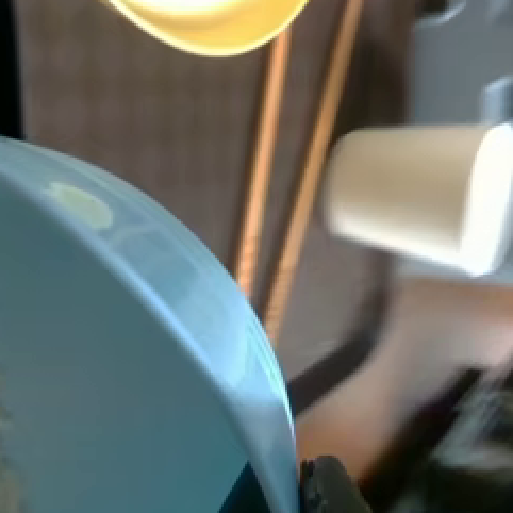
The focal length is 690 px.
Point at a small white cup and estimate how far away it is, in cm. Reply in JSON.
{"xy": [422, 179], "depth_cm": 33.0}
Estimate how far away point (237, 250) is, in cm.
30.8
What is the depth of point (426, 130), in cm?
34.5
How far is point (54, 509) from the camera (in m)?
0.129
